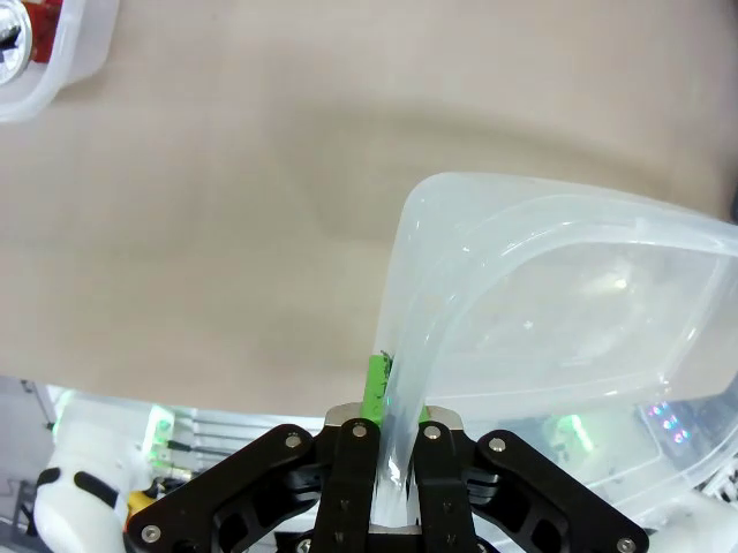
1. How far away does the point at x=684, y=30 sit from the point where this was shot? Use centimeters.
26.0
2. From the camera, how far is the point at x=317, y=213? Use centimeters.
30.0
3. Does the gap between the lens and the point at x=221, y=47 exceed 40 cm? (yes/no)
no
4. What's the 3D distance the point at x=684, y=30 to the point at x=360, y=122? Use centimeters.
33.3
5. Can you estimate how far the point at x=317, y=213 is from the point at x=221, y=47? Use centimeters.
13.8
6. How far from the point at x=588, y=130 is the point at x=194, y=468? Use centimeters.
64.1
